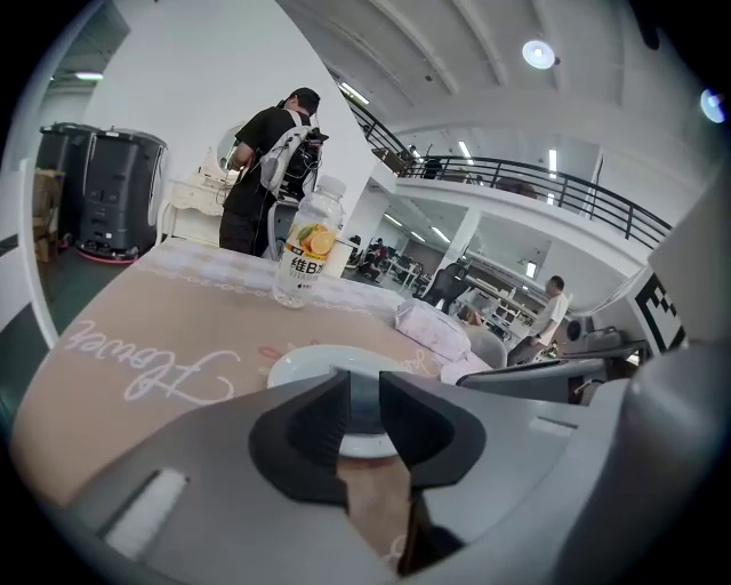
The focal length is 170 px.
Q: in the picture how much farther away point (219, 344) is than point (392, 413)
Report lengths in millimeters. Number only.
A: 45
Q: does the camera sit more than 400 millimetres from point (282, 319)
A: no
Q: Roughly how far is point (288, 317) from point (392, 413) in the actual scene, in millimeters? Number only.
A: 186
